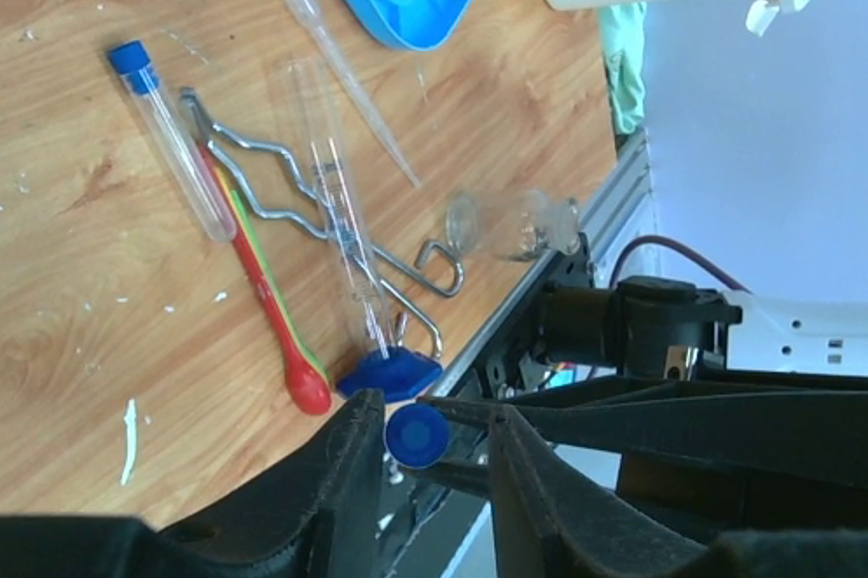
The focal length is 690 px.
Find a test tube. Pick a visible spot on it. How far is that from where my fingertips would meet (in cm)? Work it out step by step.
Where the fingertips would meet: pixel (433, 407), depth: about 14.9 cm
Test tube: pixel (133, 63), depth: about 24.5 cm
Ahead = object depth - fingertip depth = 24.5 - 14.9 = 9.6 cm
Right of the fingertips: about -10.9 cm
Down from the fingertips: about -11.2 cm
Distance = sqrt(ahead^2 + right^2 + down^2) = sqrt(9.6^2 + (-10.9)^2 + (-11.2)^2) = 18.3 cm
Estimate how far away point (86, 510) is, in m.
0.257
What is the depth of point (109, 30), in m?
0.247
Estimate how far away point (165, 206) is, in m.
0.273
